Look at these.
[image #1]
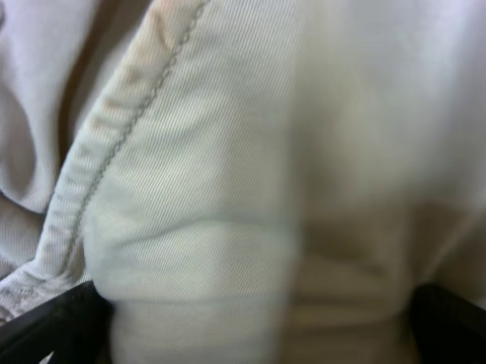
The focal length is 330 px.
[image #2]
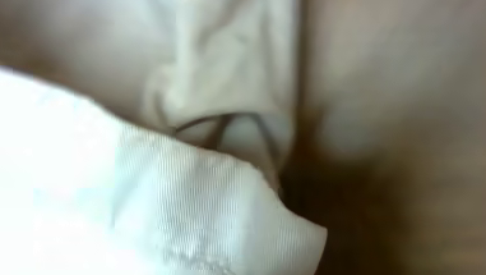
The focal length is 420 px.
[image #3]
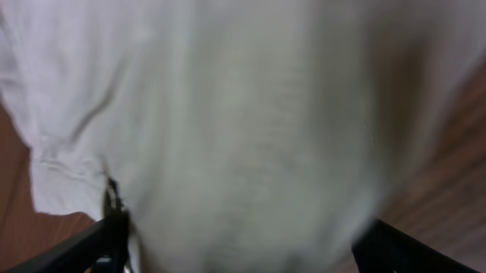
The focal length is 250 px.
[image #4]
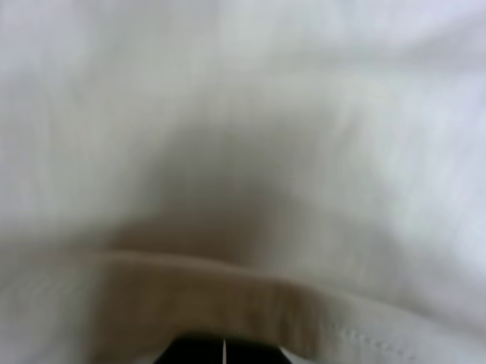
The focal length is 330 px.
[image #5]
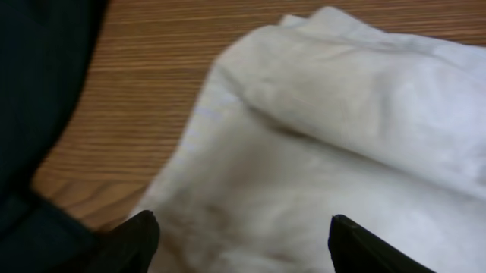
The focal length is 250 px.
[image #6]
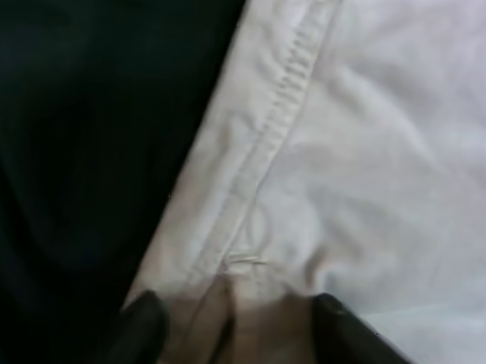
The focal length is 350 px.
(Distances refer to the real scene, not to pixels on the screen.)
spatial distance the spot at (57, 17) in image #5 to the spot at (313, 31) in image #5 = 0.206 m
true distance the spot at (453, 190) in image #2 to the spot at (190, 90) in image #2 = 0.101 m
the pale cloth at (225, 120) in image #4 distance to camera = 0.132 m
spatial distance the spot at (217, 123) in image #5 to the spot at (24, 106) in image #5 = 0.150 m
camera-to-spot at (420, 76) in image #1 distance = 0.086 m
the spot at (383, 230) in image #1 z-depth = 0.088 m
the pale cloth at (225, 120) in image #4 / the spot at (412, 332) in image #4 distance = 0.109 m
